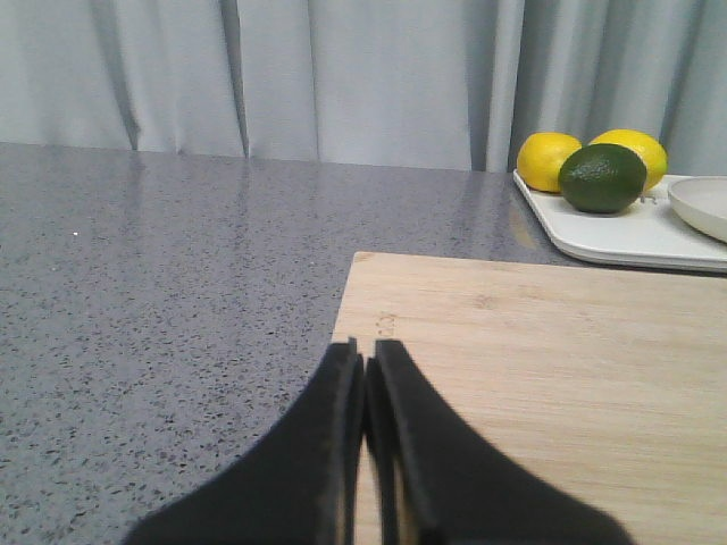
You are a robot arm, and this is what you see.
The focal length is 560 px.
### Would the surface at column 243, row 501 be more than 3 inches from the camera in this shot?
no

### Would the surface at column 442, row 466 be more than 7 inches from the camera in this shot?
no

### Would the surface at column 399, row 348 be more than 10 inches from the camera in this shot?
no

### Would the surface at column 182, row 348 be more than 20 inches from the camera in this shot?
no

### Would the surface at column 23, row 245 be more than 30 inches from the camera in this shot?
no

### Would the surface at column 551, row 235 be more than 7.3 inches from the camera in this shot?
yes

